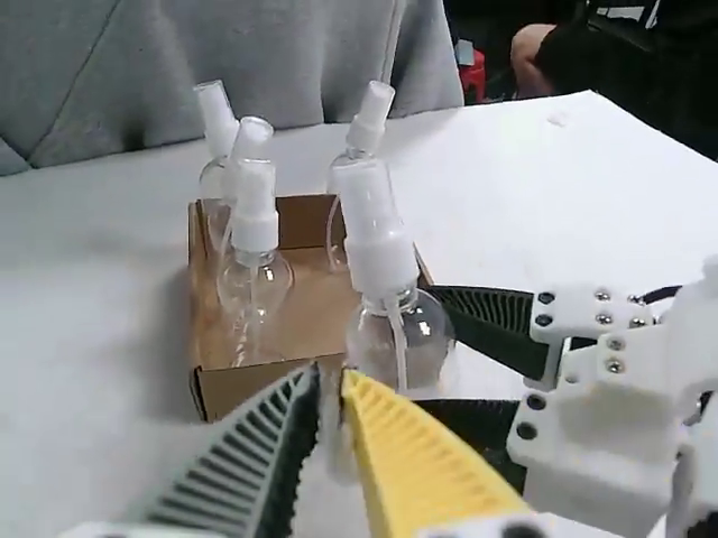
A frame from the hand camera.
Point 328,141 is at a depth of 23.1 in.
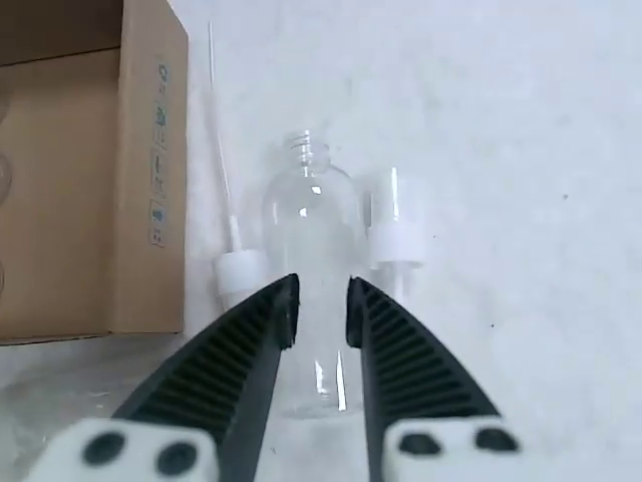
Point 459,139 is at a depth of 9.0 in.
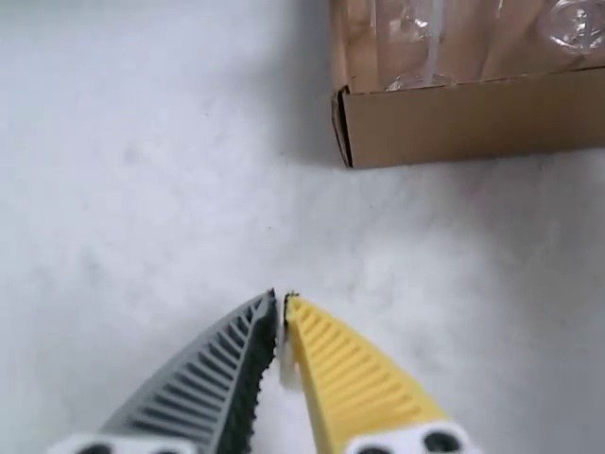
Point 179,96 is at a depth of 9.5 in.
